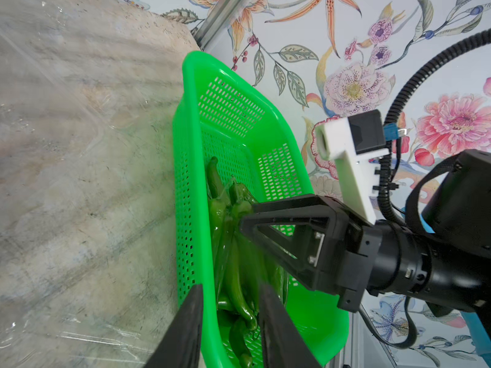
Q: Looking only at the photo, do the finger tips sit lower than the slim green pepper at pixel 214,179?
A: yes
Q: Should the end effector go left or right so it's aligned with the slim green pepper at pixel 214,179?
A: left
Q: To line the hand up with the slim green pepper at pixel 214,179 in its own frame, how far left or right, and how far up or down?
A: left: 1.1 inches, down: 1.8 inches
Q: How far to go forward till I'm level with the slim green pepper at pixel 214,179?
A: ~8.0 inches
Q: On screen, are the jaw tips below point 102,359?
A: no
